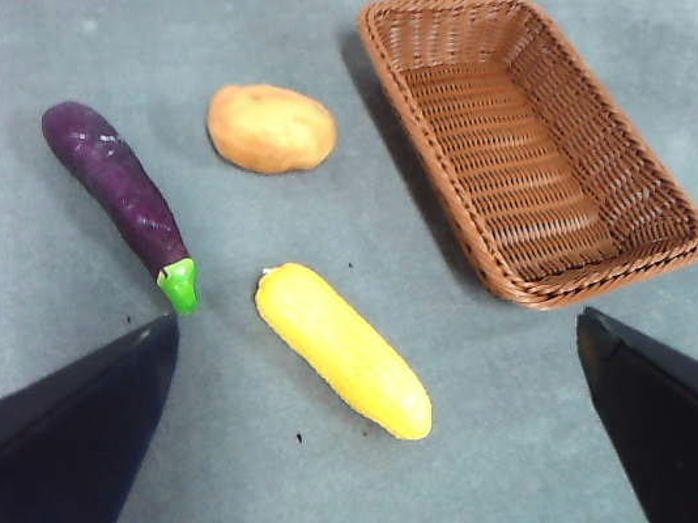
end effector lateral offset to the brown potato: Left: 7.6 cm
end effector lateral offset to the bumpy yellow corn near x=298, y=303: Left: 4.8 cm
end effector lateral offset to the basket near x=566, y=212: Right: 15.5 cm
end effector lateral offset to the eggplant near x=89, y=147: Left: 18.3 cm
the eggplant distance to camera: 37.6 cm
